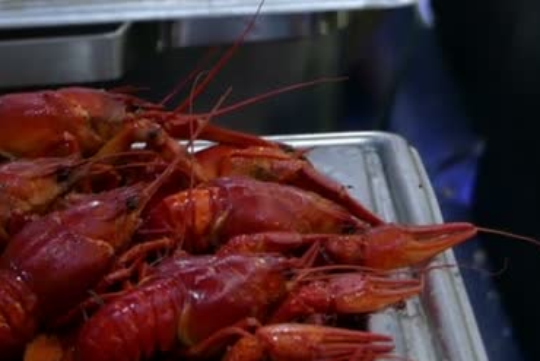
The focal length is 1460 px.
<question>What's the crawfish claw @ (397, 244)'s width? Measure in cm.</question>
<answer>1.3 centimeters.</answer>
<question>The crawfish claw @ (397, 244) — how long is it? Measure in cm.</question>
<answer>4.6 centimeters.</answer>
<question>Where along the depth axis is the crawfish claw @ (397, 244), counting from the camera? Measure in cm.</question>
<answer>45.4 centimeters.</answer>
